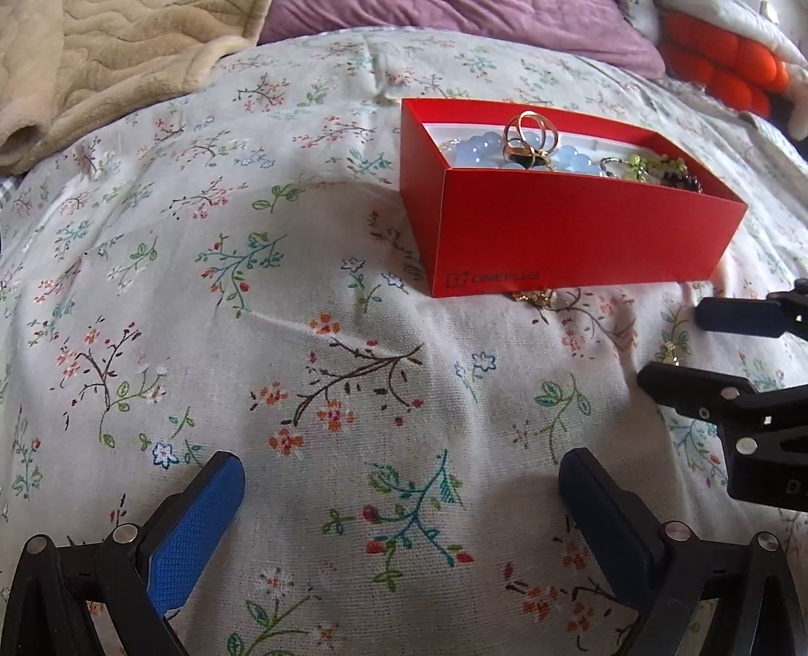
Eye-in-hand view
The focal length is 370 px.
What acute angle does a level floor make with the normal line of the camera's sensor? about 53 degrees
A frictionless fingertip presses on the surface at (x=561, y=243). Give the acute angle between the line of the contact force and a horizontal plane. about 4 degrees
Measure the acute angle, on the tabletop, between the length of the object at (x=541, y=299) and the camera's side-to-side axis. about 1 degree
